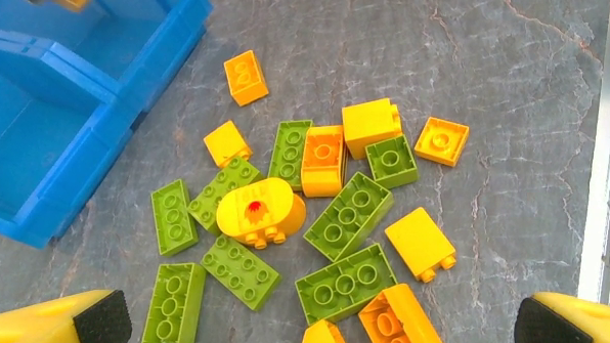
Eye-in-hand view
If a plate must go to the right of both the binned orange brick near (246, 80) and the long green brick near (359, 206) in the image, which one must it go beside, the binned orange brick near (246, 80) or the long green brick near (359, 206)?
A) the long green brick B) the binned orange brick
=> A) the long green brick
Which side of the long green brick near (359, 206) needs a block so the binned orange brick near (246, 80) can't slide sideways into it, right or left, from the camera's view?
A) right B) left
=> B) left
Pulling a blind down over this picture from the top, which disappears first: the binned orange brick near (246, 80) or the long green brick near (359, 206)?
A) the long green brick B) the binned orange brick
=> B) the binned orange brick
